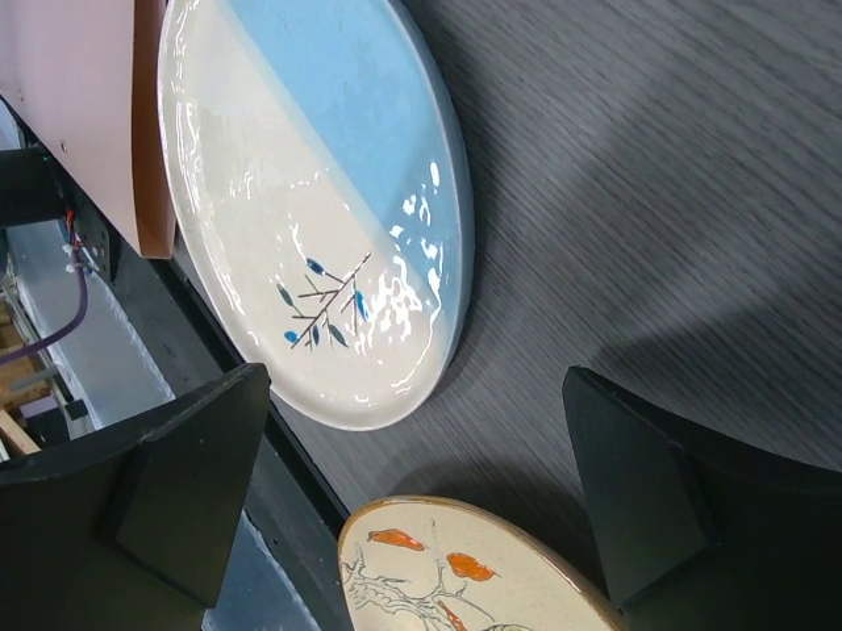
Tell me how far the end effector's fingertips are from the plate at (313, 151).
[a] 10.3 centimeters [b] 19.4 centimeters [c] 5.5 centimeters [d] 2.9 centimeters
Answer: a
